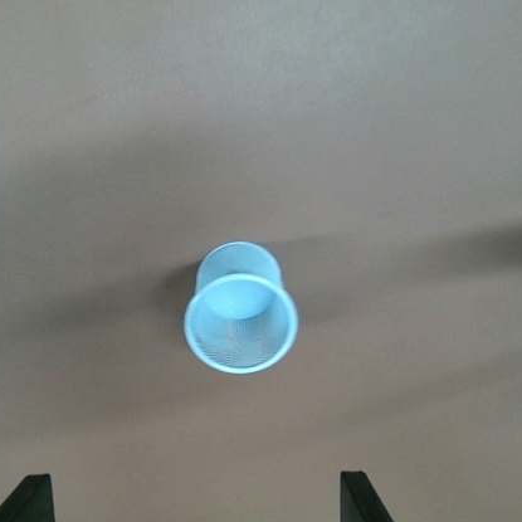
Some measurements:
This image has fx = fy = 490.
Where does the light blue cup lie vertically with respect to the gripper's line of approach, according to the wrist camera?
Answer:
0.7 centimetres up.
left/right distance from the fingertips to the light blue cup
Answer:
It's 2.6 centimetres to the right.
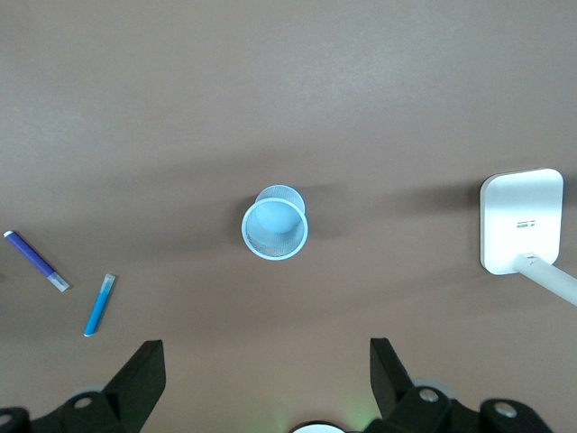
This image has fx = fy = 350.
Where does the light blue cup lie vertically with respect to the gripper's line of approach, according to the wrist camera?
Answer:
0.1 centimetres up.
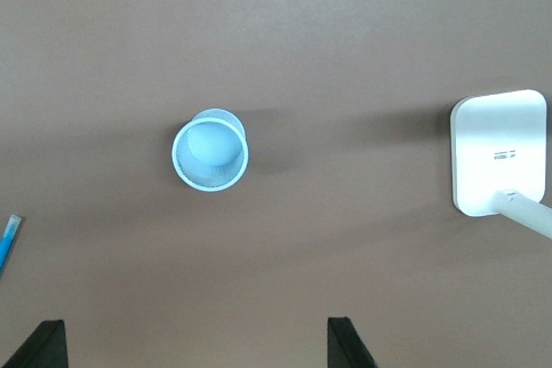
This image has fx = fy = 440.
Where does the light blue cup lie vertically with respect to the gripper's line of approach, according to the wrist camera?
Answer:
2.6 centimetres up.
